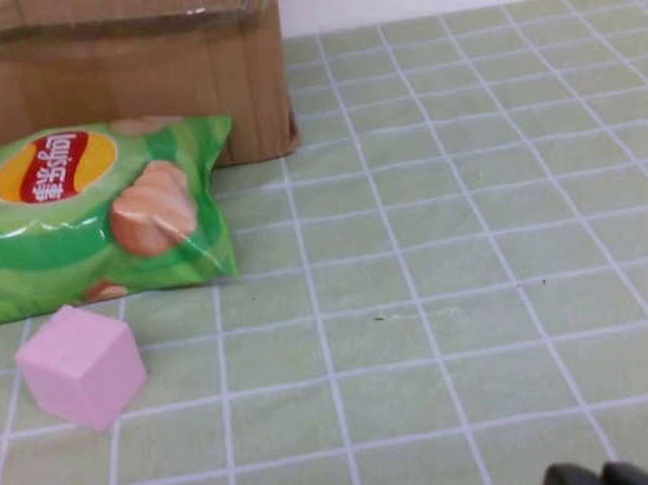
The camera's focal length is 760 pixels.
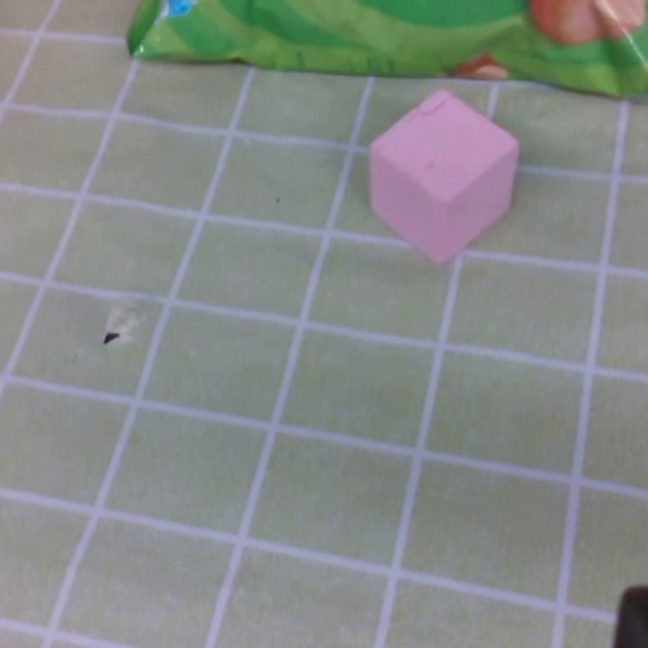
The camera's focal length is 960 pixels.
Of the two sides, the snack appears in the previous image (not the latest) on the left.
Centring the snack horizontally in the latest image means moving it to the left.
